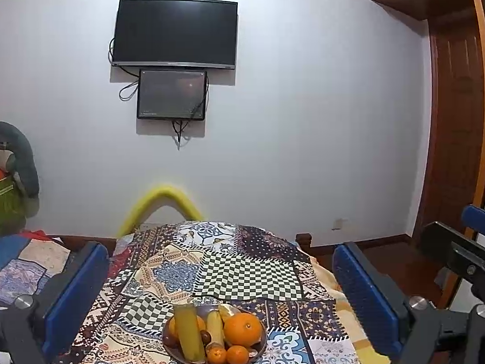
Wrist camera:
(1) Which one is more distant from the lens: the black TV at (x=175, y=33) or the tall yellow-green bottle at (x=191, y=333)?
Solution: the black TV
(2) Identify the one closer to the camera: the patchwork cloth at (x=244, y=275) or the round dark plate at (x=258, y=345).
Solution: the round dark plate
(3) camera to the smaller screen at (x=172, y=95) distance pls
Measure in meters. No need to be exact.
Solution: 1.48 m
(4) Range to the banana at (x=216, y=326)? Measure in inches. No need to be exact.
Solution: 17 in
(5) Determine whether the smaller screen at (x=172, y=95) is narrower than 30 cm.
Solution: no
